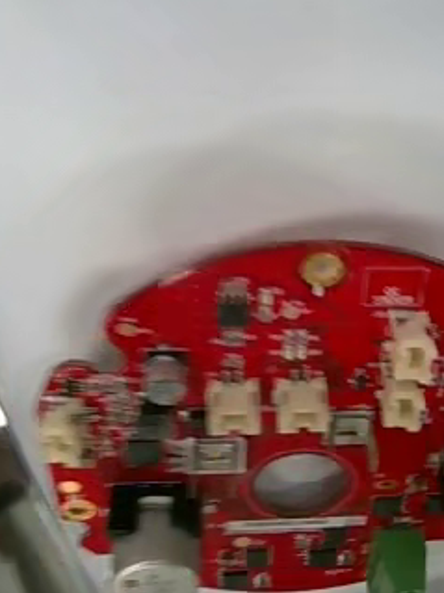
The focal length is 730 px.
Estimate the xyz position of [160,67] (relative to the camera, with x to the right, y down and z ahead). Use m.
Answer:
(-0.009, -0.034, 0.109)

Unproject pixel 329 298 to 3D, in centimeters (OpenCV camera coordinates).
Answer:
(1.7, 0.0, 11.0)

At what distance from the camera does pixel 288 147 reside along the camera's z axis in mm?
115

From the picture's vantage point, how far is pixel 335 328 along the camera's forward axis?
114 millimetres

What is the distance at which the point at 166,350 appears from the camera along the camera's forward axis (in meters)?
0.115

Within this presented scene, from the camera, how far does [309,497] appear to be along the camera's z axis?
143 mm

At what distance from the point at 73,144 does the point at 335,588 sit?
11.0 cm

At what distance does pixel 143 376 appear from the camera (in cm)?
11.8

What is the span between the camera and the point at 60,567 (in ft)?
0.501

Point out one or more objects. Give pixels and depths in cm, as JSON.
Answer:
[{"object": "round red circuit board", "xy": [296, 424], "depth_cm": 11.8}]

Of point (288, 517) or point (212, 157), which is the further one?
point (288, 517)

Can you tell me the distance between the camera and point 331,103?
111 millimetres

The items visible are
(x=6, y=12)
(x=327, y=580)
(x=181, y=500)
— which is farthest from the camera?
(x=327, y=580)

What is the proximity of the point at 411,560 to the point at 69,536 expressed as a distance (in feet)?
0.226

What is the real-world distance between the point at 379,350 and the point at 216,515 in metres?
0.050

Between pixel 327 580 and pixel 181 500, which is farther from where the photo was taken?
pixel 327 580

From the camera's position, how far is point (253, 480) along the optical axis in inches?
5.35

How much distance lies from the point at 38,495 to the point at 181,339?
0.053m
